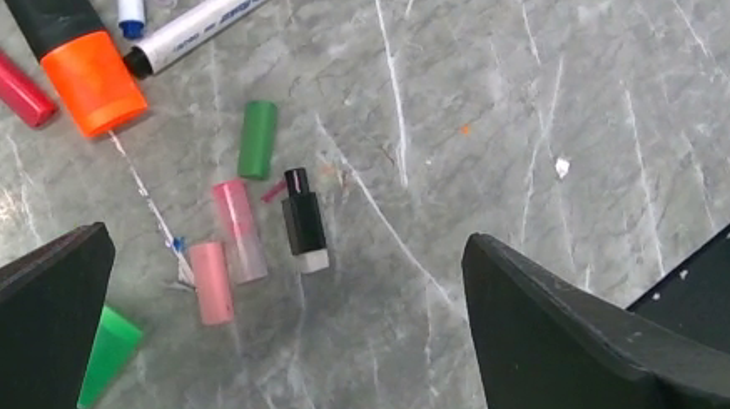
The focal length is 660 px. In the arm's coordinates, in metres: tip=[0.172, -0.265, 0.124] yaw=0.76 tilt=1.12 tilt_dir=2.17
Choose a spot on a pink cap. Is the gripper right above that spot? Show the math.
Pink cap: pixel (207, 256)
Going straight down, the gripper lands at: (210, 268)
Gap right in the image ≈ -0.002 m
Gap up in the image ≈ 0.004 m
Image right, in the arm's axes = (cos(yaw), sin(yaw)) = (cos(0.76), sin(0.76)) = (0.725, 0.689)
Image up, in the arm's axes = (-sin(yaw), cos(yaw)) = (-0.689, 0.725)
Move = gap right × image right + gap up × image up = -0.002 × (0.725, 0.689) + 0.004 × (-0.689, 0.725) = (-0.004, 0.002) m
Target = tip + move = (0.172, -0.265) + (-0.004, 0.002) = (0.168, -0.263) m
Distance to move = √((-0.004)² + 0.002²) = 0.004 m
Lined up (within 0.02 m)? 0.004 < 0.02, so yes
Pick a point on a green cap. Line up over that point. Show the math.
Green cap: pixel (259, 114)
Going straight down, the gripper lands at: (210, 268)
Gap right in the image ≈ 0.016 m
Gap up in the image ≈ 0.061 m
Image right, in the arm's axes = (cos(yaw), sin(yaw)) = (cos(0.76), sin(0.76)) = (0.725, 0.689)
Image up, in the arm's axes = (-sin(yaw), cos(yaw)) = (-0.689, 0.725)
Move = gap right × image right + gap up × image up = 0.016 × (0.725, 0.689) + 0.061 × (-0.689, 0.725) = (-0.030, 0.055) m
Target = tip + move = (0.172, -0.265) + (-0.030, 0.055) = (0.142, -0.210) m
Distance to move = √((-0.030)² + 0.055²) = 0.063 m
Lined up to begin with (within 0.02 m)? 0.063 ≥ 0.02, so no
